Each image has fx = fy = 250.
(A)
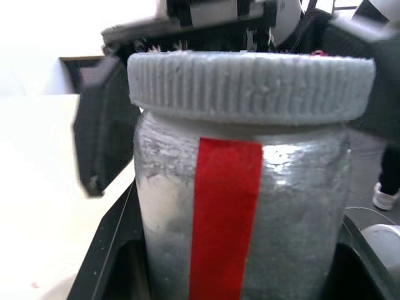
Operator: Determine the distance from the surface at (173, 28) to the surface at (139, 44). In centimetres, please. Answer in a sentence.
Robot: I get 1.7 cm.
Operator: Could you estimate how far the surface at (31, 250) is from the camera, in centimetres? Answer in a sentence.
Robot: That's 26.1 cm.
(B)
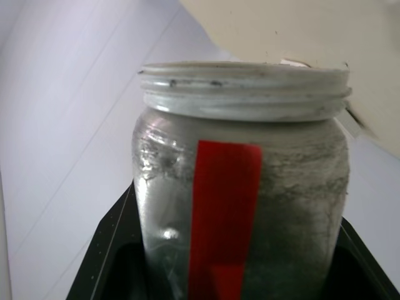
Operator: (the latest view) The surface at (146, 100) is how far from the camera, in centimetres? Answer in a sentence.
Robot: I'd estimate 6.3 cm.
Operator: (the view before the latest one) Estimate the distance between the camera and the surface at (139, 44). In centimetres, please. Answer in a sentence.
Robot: I'd estimate 10.0 cm.
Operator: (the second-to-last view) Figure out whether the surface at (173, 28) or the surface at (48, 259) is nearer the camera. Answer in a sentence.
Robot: Pretty sure it's the surface at (173, 28).
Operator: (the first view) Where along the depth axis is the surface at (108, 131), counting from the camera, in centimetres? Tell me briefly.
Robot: Approximately 7.4 cm.
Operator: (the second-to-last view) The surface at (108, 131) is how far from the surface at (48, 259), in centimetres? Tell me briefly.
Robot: Approximately 24.6 cm.
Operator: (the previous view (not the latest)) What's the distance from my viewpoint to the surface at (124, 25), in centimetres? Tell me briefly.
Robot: Depth: 10.1 cm.
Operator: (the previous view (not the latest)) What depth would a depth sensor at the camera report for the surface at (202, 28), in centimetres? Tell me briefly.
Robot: Roughly 9.3 cm.
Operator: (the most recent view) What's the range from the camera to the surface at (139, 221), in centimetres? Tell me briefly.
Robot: 6.4 cm, roughly.
